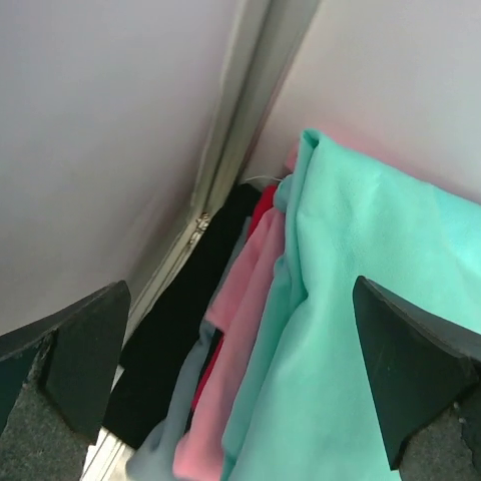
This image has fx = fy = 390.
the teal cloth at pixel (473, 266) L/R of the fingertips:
Right
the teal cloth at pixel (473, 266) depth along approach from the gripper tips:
6 centimeters
